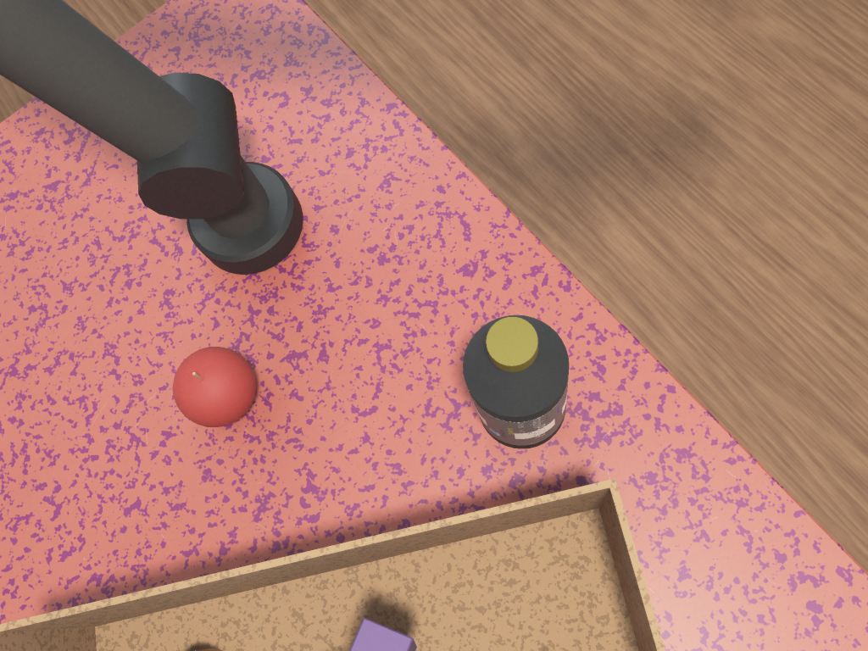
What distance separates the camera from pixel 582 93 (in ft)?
4.854

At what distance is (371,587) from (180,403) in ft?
0.653

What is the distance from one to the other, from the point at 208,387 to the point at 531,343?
10.49 inches

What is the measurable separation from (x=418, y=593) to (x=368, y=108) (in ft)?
1.384

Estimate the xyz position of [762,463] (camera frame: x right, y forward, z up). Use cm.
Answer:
(50.7, 122.5, -21.3)

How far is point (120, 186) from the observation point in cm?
73.4

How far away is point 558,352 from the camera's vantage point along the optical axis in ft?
1.630

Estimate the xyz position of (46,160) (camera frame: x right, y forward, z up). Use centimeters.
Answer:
(-36.9, 75.6, 15.7)

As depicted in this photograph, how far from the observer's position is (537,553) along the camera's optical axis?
0.577 metres

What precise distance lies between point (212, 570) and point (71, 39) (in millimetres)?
386

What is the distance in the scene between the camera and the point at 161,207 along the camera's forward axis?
0.573m

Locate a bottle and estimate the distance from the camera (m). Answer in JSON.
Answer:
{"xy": [518, 380], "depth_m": 0.478}

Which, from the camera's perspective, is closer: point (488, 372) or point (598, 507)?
point (488, 372)

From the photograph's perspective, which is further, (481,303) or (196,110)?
(481,303)

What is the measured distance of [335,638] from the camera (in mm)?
577

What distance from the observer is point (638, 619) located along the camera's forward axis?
496 mm

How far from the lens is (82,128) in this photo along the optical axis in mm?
762

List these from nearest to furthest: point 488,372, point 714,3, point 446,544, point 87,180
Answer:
point 488,372
point 446,544
point 87,180
point 714,3
